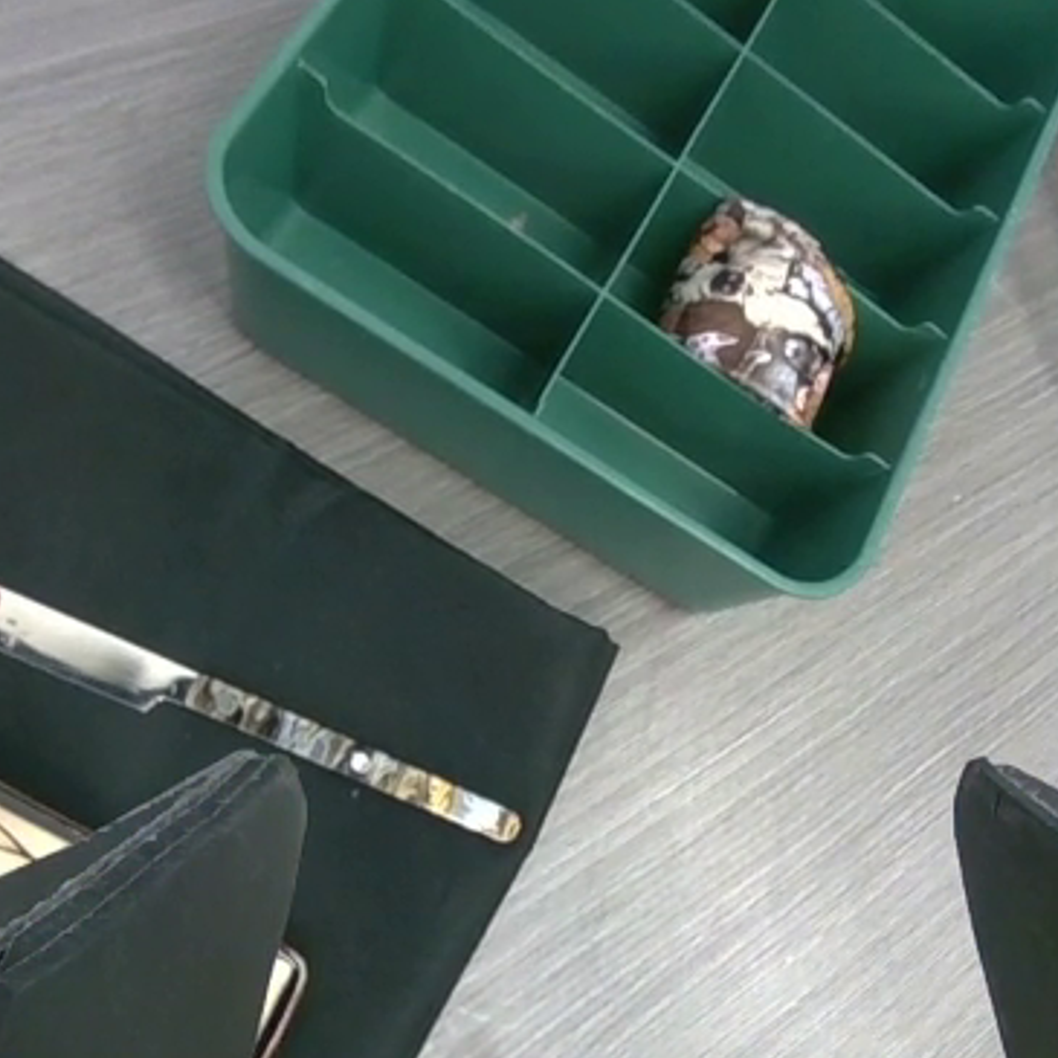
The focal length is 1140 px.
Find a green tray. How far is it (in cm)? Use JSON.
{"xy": [433, 201], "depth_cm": 36.5}
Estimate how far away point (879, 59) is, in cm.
45.1
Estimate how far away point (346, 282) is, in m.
0.405
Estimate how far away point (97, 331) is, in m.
0.374
